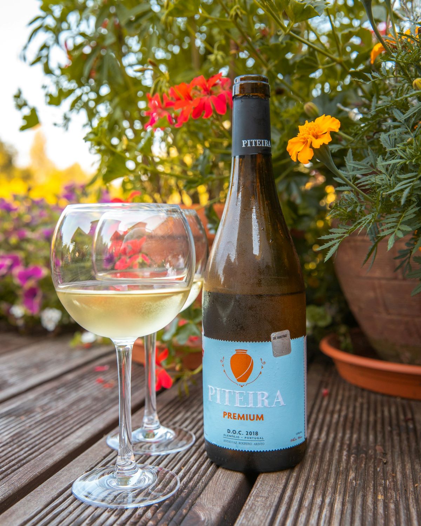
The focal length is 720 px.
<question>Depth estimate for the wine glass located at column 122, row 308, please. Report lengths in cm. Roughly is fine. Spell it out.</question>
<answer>forty-nine centimetres</answer>
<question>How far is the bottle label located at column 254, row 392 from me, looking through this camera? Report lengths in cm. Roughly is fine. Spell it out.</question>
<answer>fifty-one centimetres</answer>
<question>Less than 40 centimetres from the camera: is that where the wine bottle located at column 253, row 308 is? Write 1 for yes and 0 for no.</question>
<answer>0</answer>
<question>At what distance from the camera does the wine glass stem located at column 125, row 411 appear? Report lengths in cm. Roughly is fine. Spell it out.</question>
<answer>fifty-one centimetres</answer>
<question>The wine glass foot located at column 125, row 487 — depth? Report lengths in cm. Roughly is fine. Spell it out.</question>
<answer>fifty centimetres</answer>
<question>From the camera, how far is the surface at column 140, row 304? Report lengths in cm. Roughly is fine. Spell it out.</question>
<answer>forty-nine centimetres</answer>
